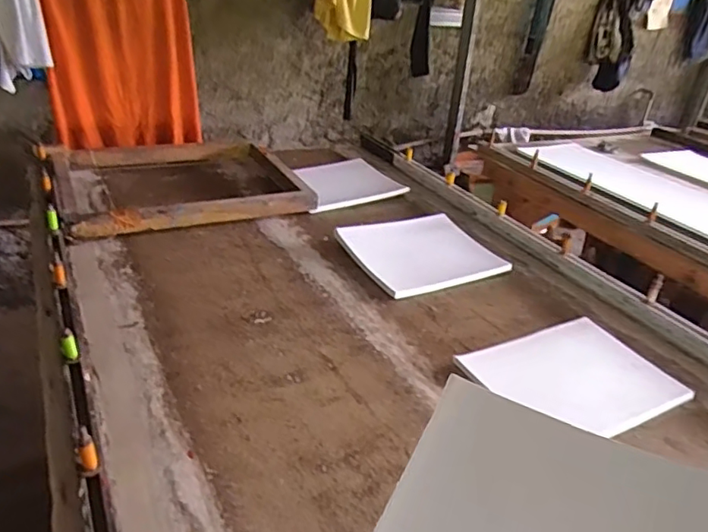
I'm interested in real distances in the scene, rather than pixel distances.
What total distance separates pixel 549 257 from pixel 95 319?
824mm

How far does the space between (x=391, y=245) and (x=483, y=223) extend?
26.6cm

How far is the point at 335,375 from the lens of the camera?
0.778 m

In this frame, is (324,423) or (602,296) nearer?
(324,423)

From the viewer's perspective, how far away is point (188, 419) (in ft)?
2.242

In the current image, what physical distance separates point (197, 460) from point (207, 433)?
0.140 feet

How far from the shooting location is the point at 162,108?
79.99 inches

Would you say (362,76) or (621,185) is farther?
(362,76)

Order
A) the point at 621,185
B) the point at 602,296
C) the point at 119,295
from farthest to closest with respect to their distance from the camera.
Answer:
the point at 621,185
the point at 602,296
the point at 119,295

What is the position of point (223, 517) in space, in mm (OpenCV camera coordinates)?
(-135, 259, 572)

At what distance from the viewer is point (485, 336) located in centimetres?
89.9

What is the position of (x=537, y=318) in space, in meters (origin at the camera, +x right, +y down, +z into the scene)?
(0.315, 0.089, 0.949)

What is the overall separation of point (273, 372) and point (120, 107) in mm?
1530

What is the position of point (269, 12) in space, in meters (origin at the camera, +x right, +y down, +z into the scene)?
(-0.347, -1.033, 2.260)

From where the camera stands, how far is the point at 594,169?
1.605 meters

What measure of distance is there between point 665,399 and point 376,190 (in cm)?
79.3

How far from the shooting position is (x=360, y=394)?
74.7 cm

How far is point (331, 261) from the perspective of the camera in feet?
3.462

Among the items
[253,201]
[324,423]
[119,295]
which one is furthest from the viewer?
[253,201]

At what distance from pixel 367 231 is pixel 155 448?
630mm

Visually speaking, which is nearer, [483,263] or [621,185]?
[483,263]

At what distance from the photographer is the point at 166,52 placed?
196.7 centimetres

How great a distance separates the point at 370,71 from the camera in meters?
2.570
